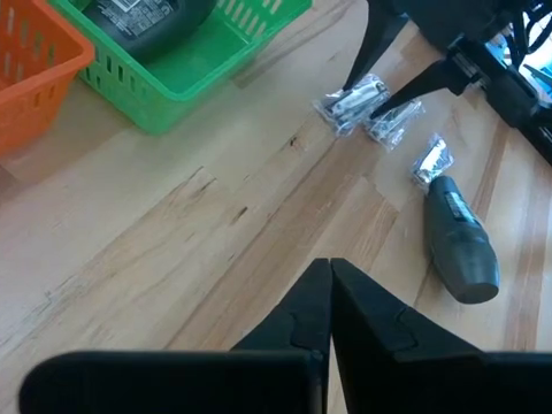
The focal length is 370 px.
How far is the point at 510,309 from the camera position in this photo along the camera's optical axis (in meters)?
0.316

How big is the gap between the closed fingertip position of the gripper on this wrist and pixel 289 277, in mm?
123

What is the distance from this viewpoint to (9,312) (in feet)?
0.528

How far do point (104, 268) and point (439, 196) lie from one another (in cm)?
25.4

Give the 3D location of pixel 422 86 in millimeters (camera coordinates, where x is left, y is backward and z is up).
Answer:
(-109, -269, 89)

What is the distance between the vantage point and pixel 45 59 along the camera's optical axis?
0.175 meters

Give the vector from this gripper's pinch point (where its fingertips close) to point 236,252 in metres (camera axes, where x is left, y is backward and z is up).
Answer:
(0.040, -0.111, -0.006)

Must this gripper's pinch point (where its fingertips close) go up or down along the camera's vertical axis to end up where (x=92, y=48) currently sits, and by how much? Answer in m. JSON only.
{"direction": "up", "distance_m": 0.087}

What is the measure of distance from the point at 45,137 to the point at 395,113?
27.8 cm

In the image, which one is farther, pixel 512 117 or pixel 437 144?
pixel 437 144

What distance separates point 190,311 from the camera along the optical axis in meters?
0.194

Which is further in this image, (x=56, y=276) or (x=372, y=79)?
(x=372, y=79)

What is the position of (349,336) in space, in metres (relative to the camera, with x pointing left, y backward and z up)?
(-0.016, -0.079, -0.028)

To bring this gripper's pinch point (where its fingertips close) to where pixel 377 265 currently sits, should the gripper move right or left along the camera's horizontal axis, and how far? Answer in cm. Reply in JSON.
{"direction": "right", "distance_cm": 5.7}

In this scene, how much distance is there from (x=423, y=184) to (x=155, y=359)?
32.3 cm

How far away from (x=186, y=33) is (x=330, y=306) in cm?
22.6

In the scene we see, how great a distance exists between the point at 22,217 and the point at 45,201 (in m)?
0.012

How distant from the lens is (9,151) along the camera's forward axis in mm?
186

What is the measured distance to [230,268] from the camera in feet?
0.699

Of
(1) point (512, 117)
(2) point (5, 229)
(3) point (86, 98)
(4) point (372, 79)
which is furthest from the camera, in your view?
(4) point (372, 79)

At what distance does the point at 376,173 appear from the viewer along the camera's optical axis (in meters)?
0.306

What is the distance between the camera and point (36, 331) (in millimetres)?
162

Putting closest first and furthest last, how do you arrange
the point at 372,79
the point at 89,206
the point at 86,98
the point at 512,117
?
1. the point at 89,206
2. the point at 86,98
3. the point at 512,117
4. the point at 372,79

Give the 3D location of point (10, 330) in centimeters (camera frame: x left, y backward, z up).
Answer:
(10.8, -15.8, -5.1)

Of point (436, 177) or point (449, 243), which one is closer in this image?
point (449, 243)

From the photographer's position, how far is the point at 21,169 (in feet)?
0.609

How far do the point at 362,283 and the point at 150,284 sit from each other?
5.34 inches
